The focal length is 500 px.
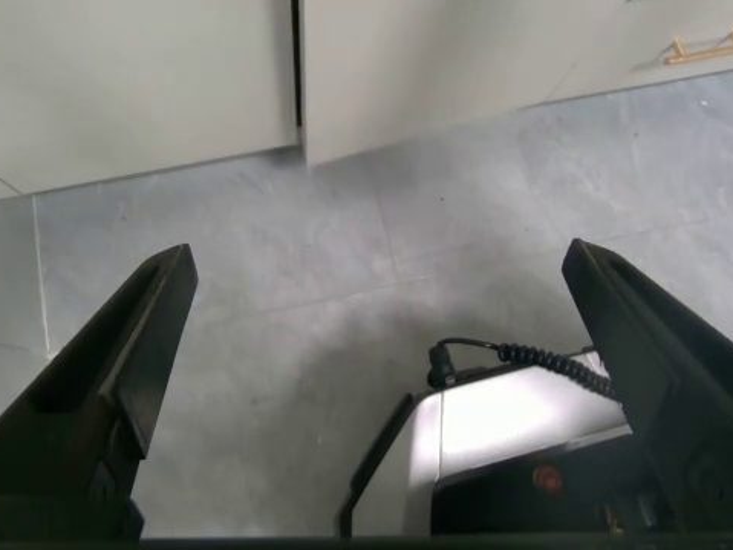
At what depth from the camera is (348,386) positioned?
79.3 cm

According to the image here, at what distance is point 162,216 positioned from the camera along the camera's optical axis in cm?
82.8

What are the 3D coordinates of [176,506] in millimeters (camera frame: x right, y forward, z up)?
(-284, 725, -346)

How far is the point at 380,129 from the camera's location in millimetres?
771

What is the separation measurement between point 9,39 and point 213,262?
0.437 meters

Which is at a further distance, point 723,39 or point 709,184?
point 709,184

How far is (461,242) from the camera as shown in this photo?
34.38 inches

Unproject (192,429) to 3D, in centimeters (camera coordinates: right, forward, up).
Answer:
(-27.0, 75.4, -23.9)

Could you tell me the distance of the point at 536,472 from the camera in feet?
1.771

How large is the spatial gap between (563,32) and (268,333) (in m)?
0.599

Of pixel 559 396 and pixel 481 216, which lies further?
pixel 481 216

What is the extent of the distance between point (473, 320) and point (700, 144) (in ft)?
1.892

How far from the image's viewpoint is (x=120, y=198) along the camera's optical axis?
826 mm

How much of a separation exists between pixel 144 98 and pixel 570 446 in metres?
0.617

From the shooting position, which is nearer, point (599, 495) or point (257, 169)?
point (599, 495)

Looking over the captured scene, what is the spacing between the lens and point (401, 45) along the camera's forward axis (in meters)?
0.590

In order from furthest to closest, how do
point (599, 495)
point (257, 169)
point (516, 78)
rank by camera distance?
point (257, 169) → point (516, 78) → point (599, 495)

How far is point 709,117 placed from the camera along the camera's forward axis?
3.248ft

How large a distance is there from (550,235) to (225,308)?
22.62 inches

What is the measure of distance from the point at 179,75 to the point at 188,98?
46 mm

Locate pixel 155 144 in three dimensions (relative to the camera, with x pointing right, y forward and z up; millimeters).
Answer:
(-284, 656, 175)

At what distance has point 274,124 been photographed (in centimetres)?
68.5

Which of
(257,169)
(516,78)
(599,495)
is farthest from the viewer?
(257,169)
